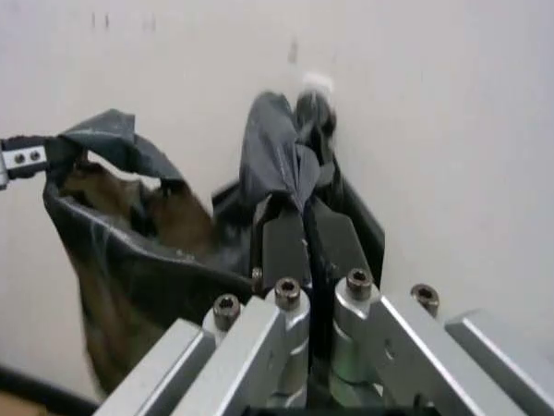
| farther target (the surface at (484, 95), the surface at (81, 102)) | surface at (81, 102) |
| closest between the surface at (55, 93) and the surface at (300, 67) | surface at (300, 67) |
| depth to the surface at (372, 210) (centimetres) | 52 |
